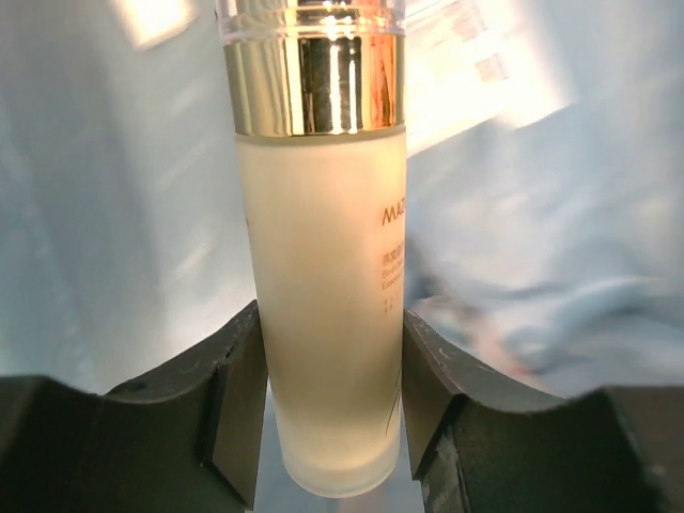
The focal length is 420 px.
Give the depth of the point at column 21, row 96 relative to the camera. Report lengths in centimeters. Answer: Approximately 21.6 cm.
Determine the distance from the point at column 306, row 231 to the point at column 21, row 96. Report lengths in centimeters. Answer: Looks like 21.6 cm.
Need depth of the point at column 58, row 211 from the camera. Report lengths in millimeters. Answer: I'd estimate 228 mm.
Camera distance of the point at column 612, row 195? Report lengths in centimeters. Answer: Looks like 29.5 cm.
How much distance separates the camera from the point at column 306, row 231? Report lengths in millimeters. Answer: That's 94 mm.
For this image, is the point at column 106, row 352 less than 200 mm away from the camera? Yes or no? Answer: no
